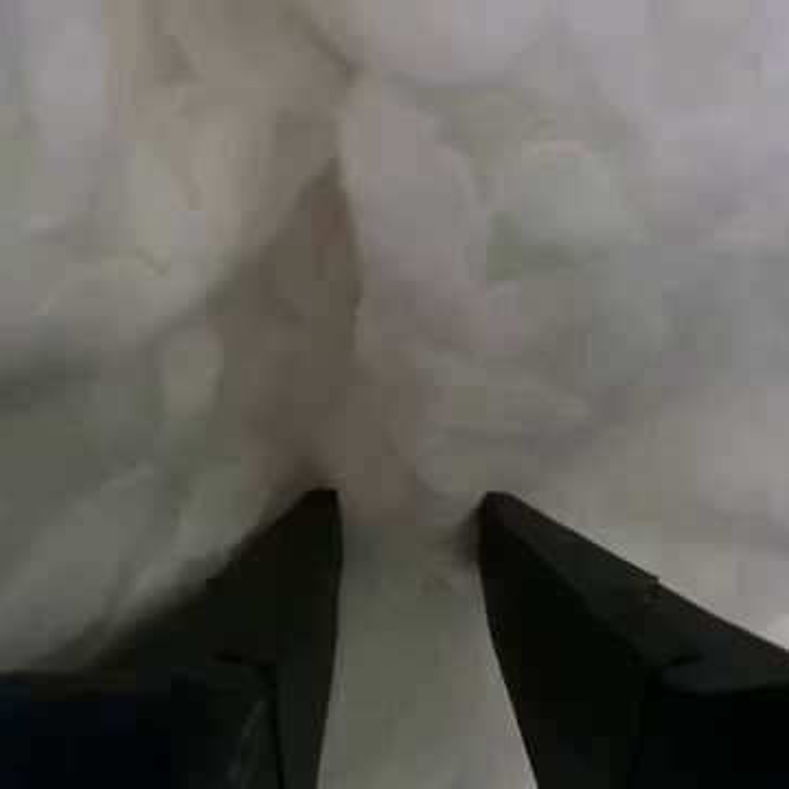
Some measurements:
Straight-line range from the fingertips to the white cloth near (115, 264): 58 mm.
